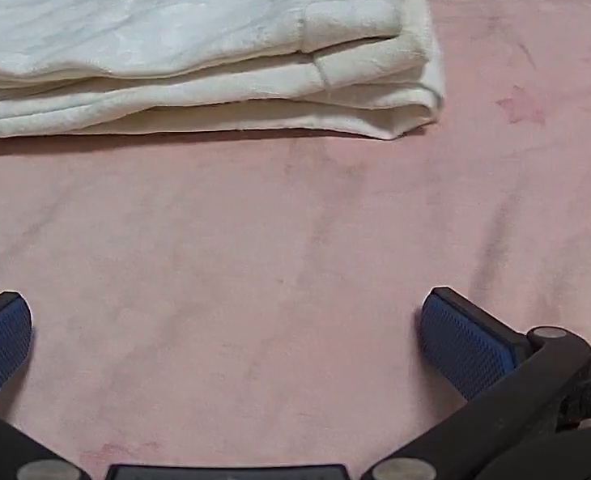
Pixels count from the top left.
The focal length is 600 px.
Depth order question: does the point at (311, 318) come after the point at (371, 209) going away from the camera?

nope

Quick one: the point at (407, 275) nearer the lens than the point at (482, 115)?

yep

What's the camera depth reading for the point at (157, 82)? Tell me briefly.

Looking through the camera, the point at (157, 82) is about 0.206 meters away.

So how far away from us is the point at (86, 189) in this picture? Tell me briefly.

The z-distance from the camera to the point at (86, 189) is 0.204 meters.

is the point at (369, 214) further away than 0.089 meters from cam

yep

